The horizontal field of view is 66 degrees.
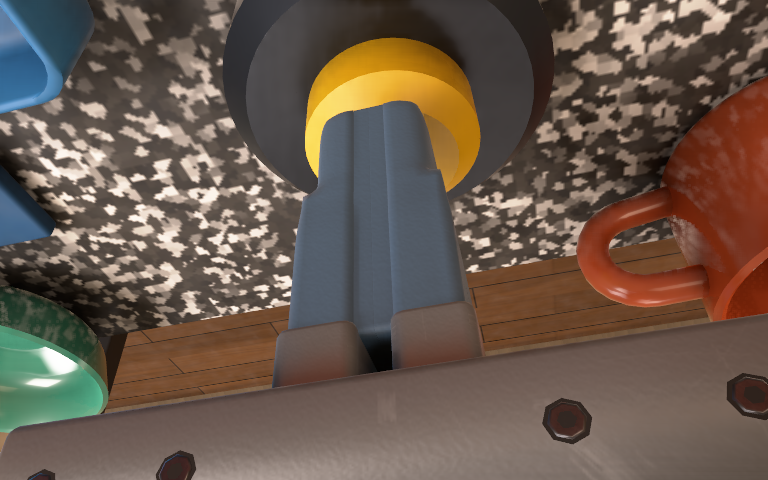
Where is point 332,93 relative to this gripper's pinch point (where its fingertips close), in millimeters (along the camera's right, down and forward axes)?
(-13, -20, 7)

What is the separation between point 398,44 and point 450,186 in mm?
38

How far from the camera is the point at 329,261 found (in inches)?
3.58

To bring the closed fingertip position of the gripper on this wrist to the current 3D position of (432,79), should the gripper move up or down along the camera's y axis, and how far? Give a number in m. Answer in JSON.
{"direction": "up", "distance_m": 0.022}

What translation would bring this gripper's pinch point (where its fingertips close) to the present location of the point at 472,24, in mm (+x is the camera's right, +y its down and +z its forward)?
(20, -37, 11)

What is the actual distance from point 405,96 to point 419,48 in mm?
16

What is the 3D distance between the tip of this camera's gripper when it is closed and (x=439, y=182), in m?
0.03

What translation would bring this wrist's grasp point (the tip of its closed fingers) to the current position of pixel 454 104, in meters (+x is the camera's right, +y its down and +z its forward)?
(0.015, -0.017, 0.008)

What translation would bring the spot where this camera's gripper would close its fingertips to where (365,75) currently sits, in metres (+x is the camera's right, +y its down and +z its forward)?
(-0.006, -0.023, 0.004)

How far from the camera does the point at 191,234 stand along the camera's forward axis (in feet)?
0.79

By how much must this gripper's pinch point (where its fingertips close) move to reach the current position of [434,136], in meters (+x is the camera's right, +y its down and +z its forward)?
(0.011, -0.010, 0.010)

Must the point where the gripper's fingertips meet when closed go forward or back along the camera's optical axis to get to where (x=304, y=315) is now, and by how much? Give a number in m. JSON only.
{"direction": "back", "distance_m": 0.045}

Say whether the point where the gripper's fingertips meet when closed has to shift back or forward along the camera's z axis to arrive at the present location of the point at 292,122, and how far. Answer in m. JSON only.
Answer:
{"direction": "forward", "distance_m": 0.030}

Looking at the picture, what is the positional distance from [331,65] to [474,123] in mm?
38

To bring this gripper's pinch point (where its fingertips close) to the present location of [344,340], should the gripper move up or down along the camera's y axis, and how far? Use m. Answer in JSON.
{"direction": "down", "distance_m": 0.028}

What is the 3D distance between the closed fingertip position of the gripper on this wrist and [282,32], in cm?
4.4

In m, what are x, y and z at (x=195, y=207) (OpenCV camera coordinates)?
(-0.073, -0.013, 0.231)

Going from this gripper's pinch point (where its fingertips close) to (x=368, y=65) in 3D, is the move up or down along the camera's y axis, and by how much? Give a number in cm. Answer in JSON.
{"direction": "up", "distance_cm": 2.6}

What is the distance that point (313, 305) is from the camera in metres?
0.09

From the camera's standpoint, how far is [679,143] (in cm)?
21.0
